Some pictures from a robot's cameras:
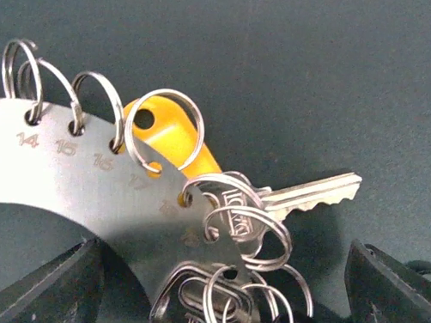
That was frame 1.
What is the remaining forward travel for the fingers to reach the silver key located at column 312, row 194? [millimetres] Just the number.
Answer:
11
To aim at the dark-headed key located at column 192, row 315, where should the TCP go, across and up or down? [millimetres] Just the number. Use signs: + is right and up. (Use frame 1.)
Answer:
-8, -4
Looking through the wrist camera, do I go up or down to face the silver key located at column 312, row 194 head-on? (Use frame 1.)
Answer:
up
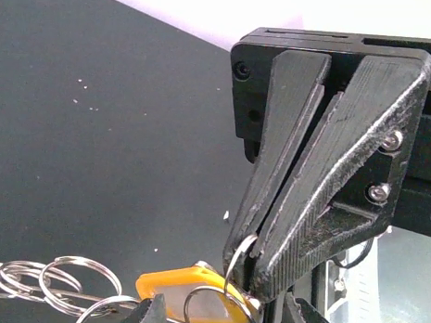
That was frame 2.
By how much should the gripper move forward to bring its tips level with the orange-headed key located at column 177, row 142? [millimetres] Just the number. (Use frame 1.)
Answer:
14
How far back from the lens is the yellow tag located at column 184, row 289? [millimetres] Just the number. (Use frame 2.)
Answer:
104
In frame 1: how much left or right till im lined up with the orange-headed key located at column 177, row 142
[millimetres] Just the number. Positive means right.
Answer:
-14
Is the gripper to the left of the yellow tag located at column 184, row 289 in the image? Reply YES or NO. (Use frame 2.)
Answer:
NO
